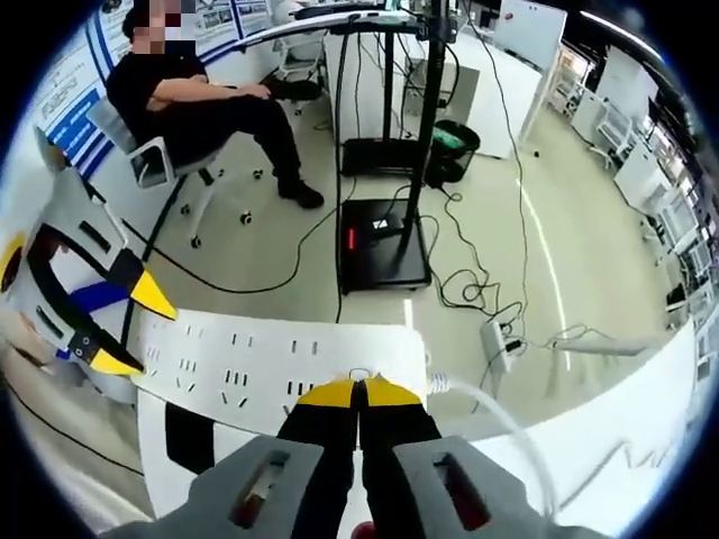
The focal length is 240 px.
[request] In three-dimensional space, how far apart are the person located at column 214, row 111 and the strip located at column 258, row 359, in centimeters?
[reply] about 88.8 cm
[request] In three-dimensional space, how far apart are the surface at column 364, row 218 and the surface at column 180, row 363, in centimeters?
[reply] about 97.7 cm
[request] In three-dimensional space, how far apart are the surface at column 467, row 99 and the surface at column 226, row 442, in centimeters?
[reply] about 161.2 cm
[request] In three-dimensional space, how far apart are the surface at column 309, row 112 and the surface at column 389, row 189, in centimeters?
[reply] about 115.7 cm
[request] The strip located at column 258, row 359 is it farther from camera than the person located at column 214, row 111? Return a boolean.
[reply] false
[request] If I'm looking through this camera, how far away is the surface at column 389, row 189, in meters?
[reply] about 1.202 m
